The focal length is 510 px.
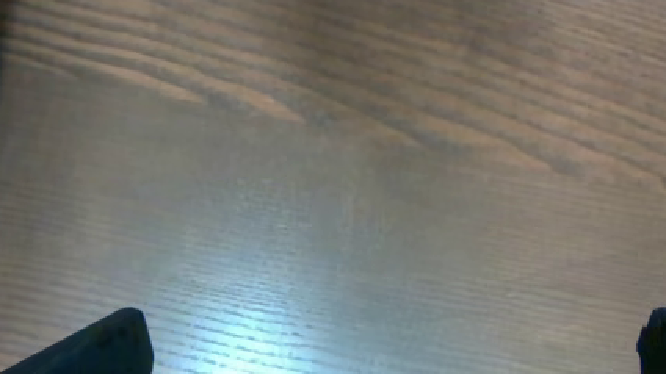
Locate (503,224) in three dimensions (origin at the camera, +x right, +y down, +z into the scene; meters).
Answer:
(0.110, 0.024, 0.319)

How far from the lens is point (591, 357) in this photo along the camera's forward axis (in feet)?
1.054

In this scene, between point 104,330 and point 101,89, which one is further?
point 101,89

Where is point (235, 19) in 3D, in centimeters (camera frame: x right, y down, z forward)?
(-5.8, -10.2, 31.3)

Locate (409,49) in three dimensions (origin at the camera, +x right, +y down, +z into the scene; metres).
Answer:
(0.049, -0.088, 0.316)

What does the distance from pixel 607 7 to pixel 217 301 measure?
31.6cm

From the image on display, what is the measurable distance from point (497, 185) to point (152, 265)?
0.215 metres

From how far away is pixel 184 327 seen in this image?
315 millimetres

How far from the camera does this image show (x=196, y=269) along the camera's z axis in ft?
1.033

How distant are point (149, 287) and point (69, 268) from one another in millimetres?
46

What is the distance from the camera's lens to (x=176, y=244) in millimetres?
314

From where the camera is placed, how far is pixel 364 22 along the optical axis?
0.315m

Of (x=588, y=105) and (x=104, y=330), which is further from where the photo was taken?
(x=588, y=105)

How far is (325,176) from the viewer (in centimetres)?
31.6

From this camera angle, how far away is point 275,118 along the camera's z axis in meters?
0.315

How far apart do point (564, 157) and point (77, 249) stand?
0.304 meters

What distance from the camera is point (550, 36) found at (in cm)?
31.8

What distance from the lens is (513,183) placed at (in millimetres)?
319

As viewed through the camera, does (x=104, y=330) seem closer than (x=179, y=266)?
Yes

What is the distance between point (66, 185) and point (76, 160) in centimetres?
1.5

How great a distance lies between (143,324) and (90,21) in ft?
0.874
